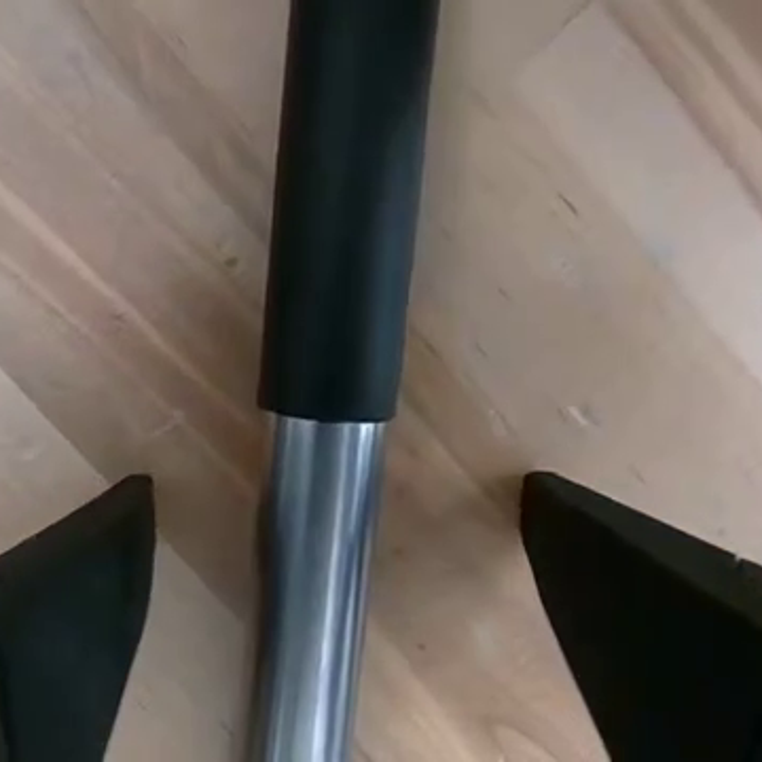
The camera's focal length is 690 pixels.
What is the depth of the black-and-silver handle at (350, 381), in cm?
9.0
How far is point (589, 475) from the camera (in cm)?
10.4
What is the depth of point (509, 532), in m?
0.10
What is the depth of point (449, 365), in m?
0.10
